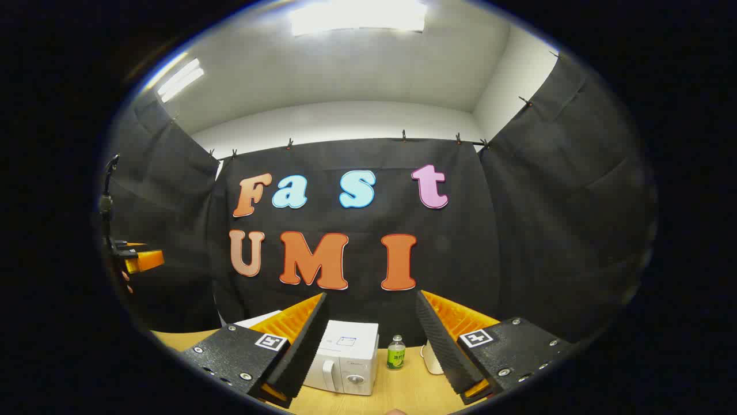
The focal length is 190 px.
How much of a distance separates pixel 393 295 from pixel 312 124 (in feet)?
6.349

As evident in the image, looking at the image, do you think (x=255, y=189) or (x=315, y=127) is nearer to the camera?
(x=255, y=189)

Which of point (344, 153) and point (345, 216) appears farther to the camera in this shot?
point (344, 153)

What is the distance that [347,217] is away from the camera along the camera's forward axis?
872mm

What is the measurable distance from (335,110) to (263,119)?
95.9 cm

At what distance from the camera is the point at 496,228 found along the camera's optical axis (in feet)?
2.632

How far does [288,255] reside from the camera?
822mm

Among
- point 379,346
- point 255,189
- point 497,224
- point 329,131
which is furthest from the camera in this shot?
point 329,131

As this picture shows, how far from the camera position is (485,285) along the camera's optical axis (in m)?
0.705

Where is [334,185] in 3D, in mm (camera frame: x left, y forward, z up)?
(182, 935, 156)

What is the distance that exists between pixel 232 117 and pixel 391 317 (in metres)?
3.202

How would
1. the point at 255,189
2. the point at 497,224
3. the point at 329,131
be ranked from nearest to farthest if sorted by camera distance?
the point at 497,224 → the point at 255,189 → the point at 329,131

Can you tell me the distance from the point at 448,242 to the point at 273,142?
6.266 feet

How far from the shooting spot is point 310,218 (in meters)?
0.883

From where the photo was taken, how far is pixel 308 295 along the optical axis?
0.761 meters

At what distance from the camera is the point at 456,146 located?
3.309ft

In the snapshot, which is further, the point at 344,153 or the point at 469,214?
the point at 344,153

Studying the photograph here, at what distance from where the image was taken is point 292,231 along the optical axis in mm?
863

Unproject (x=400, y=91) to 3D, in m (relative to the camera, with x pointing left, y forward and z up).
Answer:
(-0.365, 1.712, 1.618)

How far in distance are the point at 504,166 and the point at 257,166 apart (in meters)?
1.526

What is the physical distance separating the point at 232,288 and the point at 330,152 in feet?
3.578

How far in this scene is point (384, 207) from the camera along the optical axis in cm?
87.3

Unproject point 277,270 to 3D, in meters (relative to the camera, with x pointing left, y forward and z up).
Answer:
(0.464, 0.801, -0.330)
